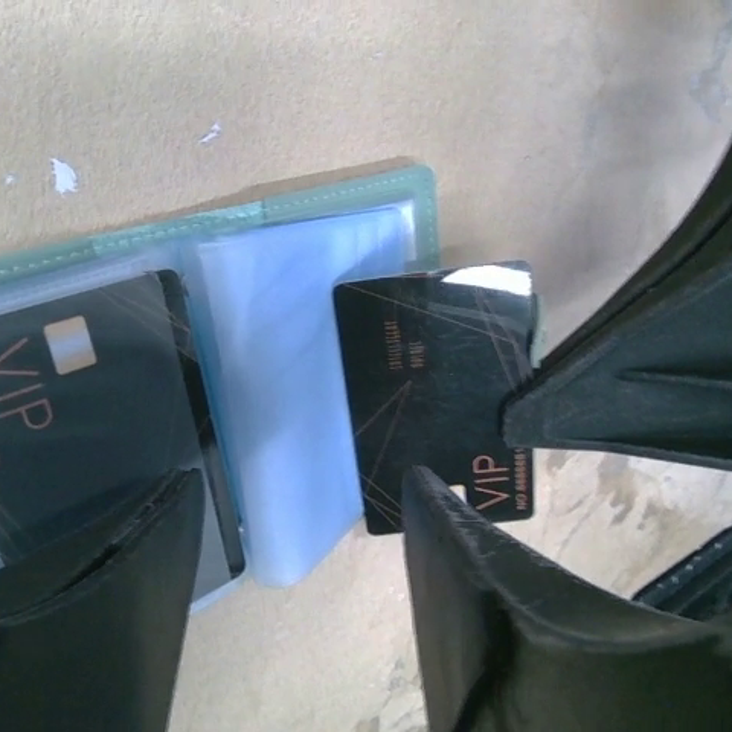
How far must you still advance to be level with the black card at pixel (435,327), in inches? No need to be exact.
Around 2 in
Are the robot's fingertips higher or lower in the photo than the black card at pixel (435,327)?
Lower
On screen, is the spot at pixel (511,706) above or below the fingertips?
Below
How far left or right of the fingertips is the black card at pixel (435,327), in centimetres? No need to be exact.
Right by 4 cm
